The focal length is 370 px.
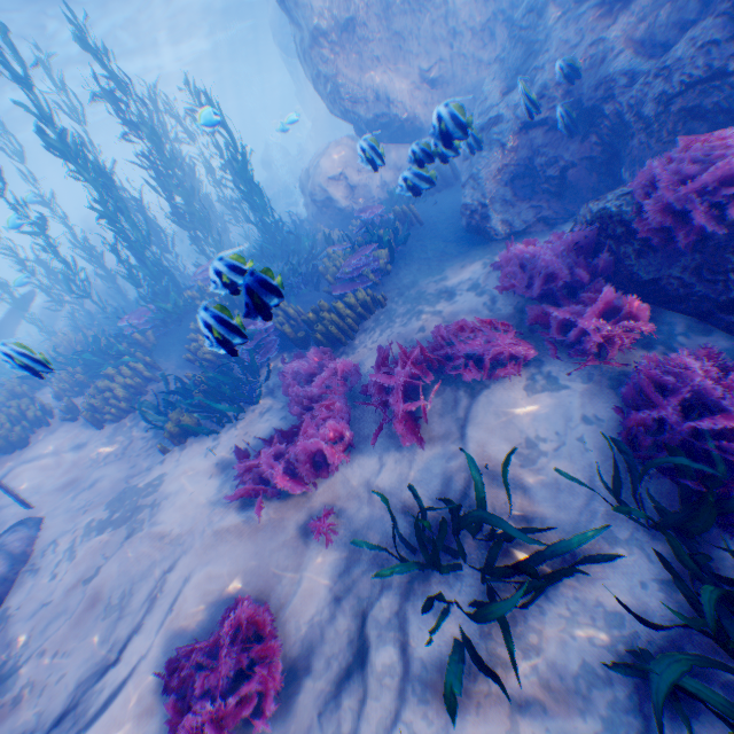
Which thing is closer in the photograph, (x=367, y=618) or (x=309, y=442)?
(x=367, y=618)

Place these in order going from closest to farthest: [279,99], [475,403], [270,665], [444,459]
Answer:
[270,665], [444,459], [475,403], [279,99]

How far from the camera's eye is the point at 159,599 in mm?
4406

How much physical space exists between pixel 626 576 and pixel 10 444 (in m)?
11.2

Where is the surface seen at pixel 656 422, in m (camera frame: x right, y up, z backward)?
(2.77, -0.53, -3.51)

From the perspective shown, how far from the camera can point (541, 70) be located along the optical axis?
23.7 feet

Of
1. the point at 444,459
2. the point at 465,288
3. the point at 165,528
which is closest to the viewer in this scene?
the point at 444,459

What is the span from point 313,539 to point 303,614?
76 centimetres

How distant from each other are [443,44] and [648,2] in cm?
635

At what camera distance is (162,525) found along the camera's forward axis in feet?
17.6

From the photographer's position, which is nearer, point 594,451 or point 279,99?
point 594,451

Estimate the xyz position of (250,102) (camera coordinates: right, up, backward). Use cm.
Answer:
(-2097, 4763, -6612)

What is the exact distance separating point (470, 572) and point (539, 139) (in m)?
7.62

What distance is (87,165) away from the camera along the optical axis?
29.7 ft

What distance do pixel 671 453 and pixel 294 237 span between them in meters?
11.2

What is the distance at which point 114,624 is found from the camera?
435 cm

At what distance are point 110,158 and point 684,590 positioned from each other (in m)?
84.0

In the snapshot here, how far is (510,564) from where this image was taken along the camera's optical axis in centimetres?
335

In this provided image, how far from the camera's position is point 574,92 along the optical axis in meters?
6.55

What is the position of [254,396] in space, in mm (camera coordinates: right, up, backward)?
(-2146, -556, -6973)

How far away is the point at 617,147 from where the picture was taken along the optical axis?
601cm

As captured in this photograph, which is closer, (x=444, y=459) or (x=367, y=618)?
(x=367, y=618)

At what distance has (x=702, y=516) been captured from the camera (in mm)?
2600
